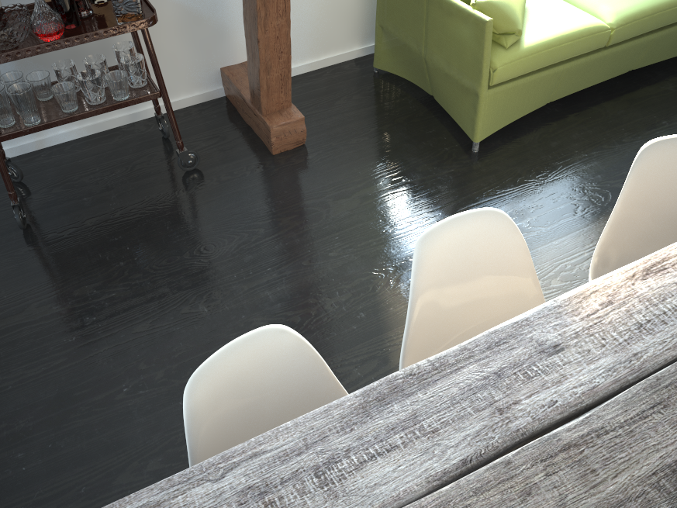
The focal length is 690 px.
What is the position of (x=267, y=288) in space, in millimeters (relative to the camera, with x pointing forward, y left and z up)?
(2527, 259, -125)

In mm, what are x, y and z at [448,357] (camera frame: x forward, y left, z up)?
(1296, -206, -195)

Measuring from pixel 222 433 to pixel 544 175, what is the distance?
2.09 m

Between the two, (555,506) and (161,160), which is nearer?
(555,506)

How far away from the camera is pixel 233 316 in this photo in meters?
2.43

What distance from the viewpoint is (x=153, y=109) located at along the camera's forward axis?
339 cm

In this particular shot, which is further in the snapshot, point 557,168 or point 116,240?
point 557,168

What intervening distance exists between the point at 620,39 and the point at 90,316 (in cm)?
256

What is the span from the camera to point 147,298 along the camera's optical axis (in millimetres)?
2511

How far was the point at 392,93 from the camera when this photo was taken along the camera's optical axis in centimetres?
349

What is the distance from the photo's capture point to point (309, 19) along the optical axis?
11.5ft

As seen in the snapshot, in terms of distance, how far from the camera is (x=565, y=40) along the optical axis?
297 cm

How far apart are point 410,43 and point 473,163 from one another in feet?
2.26

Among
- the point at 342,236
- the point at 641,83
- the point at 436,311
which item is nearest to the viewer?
the point at 436,311

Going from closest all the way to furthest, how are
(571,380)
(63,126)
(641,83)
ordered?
(571,380), (63,126), (641,83)

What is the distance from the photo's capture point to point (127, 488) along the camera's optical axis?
1975 millimetres

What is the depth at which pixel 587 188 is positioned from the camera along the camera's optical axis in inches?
113

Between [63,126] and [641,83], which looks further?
[641,83]

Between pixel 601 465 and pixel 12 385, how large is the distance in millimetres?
1870

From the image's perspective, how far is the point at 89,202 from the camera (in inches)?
115

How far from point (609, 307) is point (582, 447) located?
0.33 meters

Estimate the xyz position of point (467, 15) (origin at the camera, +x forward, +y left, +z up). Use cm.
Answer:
(280, -53, 98)

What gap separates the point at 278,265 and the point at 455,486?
5.23ft
